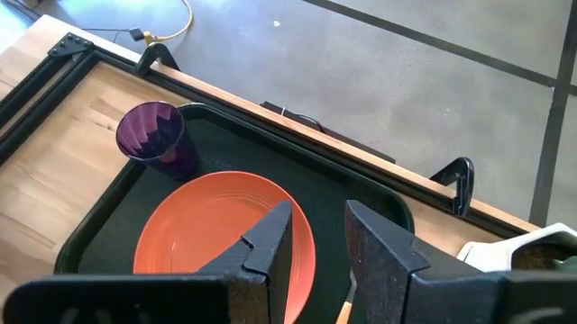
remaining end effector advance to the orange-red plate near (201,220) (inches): 11.5
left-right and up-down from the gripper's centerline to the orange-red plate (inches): left 6.0 and down 7.2
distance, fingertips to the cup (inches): 15.8
